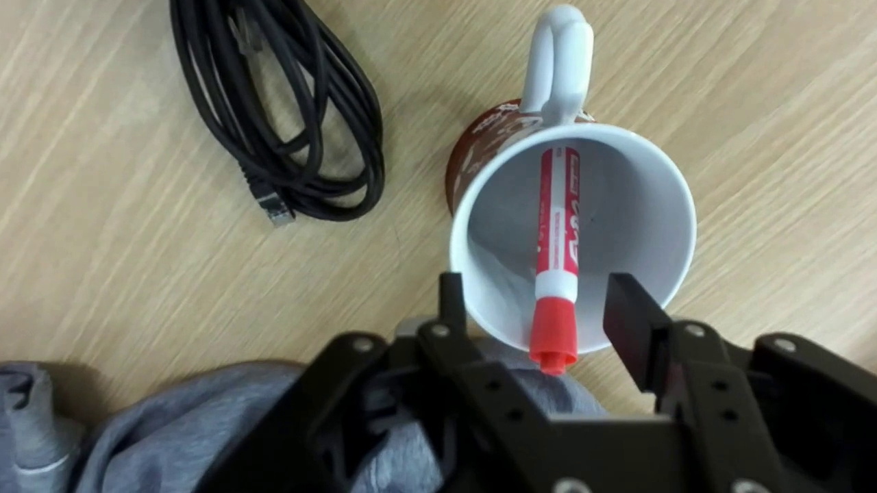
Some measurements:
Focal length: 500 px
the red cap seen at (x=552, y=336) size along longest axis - 1 inch.
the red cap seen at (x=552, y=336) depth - 7 inches.
